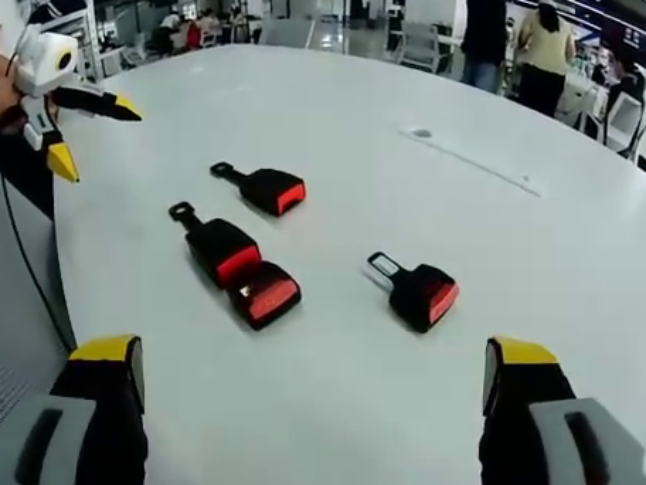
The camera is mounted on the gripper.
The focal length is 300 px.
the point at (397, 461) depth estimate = 16.1 centimetres
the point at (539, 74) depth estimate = 177.7 centimetres
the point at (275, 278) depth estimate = 24.6 centimetres
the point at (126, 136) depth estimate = 52.7 centimetres
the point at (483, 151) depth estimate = 52.5 centimetres
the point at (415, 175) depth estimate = 43.3 centimetres
